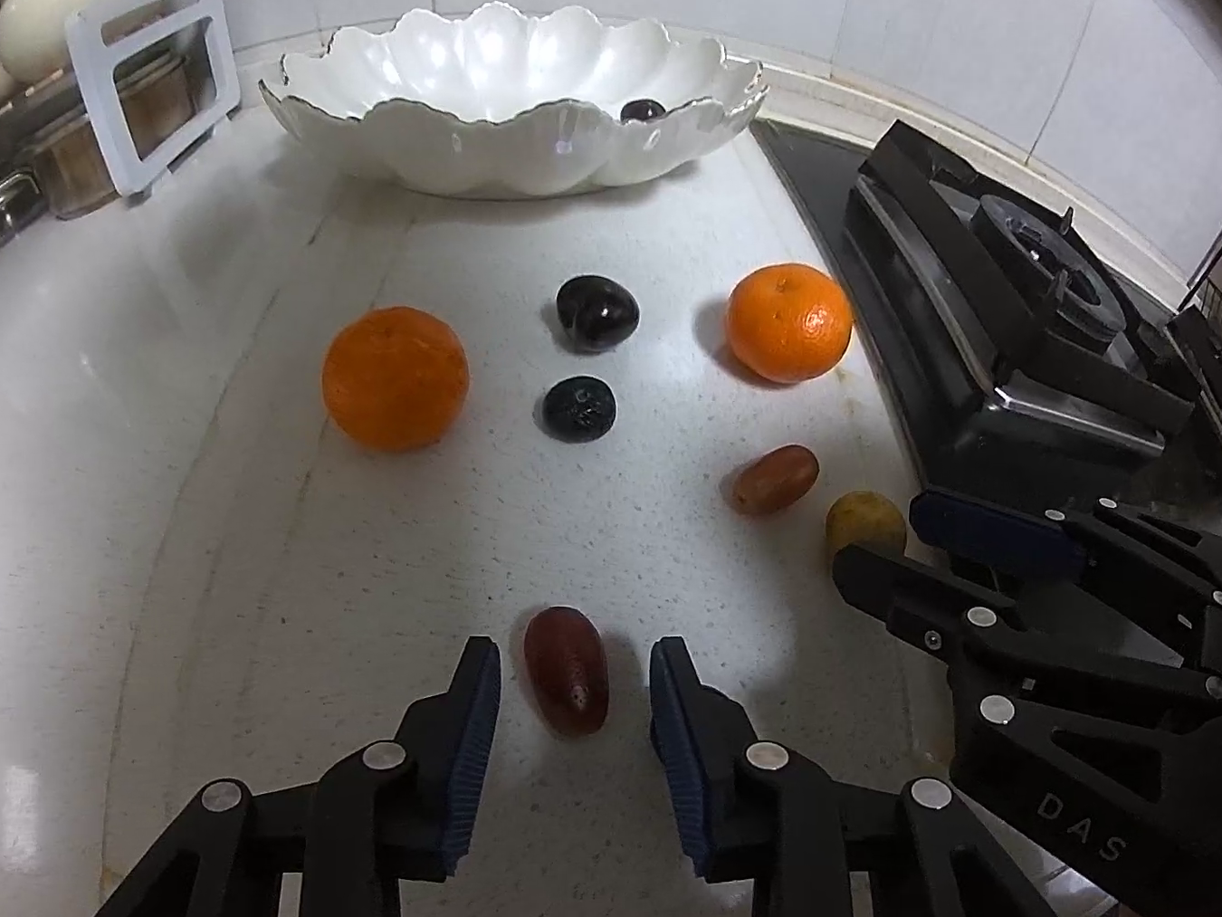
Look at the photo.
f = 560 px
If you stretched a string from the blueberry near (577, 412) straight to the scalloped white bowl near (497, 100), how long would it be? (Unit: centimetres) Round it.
30 centimeters
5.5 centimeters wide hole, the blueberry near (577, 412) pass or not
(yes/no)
Yes
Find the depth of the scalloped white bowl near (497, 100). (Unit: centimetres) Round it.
31 centimeters
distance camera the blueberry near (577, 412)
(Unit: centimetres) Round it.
17 centimeters
